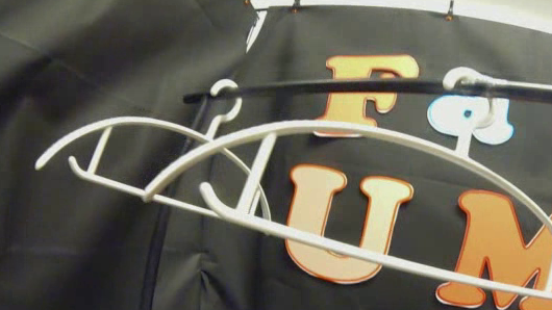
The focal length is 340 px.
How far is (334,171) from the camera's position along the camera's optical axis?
0.83 metres

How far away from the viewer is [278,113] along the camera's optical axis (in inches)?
38.78

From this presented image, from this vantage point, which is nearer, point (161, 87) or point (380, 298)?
point (380, 298)

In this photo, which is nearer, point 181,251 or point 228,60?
point 181,251

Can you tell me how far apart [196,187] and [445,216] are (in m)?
0.68

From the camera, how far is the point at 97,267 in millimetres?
631

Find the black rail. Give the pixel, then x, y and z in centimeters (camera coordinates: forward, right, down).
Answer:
[544,95], at (20.5, 21.2, -6.7)

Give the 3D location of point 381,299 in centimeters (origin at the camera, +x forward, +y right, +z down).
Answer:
(64.5, 22.1, 36.3)

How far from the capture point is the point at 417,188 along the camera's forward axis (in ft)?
2.34

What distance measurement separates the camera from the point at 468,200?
63.9 cm

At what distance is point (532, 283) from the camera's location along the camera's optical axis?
49.2cm

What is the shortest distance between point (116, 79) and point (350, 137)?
1.991 feet

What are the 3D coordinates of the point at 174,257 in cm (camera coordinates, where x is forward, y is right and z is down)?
(84.9, -29.3, 29.9)

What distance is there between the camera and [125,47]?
0.67m

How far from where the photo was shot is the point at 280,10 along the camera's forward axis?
120.9 centimetres

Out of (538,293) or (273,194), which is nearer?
(538,293)

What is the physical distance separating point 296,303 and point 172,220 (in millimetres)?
410

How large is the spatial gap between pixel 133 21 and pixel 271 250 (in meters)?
0.74
